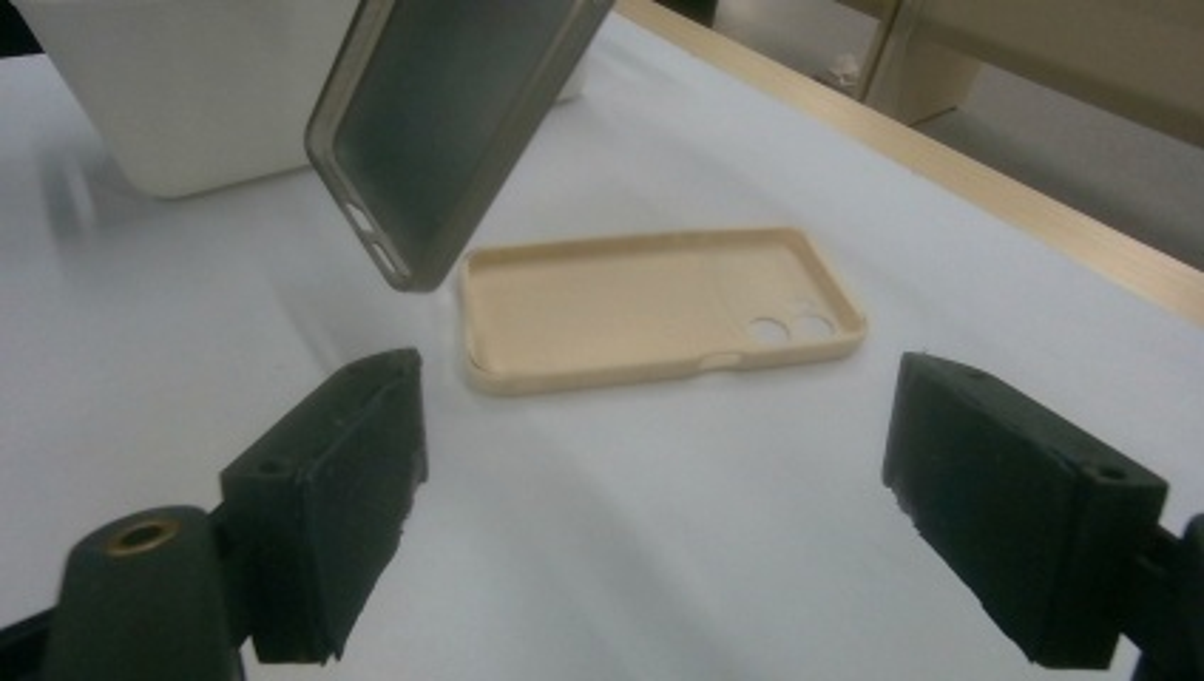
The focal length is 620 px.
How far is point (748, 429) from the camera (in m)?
0.230
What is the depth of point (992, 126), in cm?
196.5
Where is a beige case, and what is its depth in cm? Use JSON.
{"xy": [660, 305], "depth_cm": 27.3}
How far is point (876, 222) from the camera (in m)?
0.330
